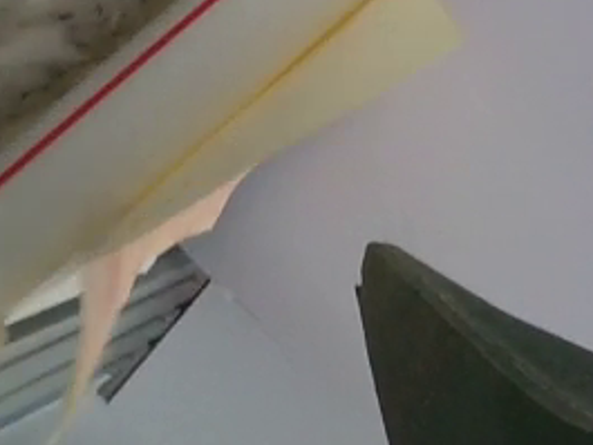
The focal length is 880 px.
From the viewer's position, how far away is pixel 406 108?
1.123 feet

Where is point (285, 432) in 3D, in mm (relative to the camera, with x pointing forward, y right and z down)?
(396, -6, 91)

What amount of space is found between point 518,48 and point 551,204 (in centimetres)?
5.7

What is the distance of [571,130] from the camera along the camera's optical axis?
0.321 m

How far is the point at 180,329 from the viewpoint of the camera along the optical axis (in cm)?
40.9

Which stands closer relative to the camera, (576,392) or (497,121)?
(576,392)

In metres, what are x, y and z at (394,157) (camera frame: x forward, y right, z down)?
(0.349, 0.037, -0.026)

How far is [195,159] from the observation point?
0.493ft

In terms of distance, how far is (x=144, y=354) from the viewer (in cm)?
42.1

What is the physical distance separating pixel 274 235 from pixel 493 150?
0.320 ft

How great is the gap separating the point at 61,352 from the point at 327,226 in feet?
0.389

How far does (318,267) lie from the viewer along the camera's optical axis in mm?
373

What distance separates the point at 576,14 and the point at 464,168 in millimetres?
67

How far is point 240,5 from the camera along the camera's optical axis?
0.154m

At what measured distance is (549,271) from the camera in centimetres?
33.5

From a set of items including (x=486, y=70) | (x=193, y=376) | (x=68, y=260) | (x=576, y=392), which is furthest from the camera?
(x=193, y=376)

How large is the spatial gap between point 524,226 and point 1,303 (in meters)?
0.232

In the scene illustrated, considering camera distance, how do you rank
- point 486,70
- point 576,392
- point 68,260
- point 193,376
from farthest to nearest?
point 193,376, point 486,70, point 68,260, point 576,392

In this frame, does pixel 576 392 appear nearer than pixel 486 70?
Yes

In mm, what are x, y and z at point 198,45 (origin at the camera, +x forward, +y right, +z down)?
(152, -17, -31)

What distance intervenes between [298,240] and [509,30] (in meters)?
0.118

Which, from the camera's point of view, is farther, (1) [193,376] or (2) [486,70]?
(1) [193,376]

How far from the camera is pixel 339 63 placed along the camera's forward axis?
0.160 metres
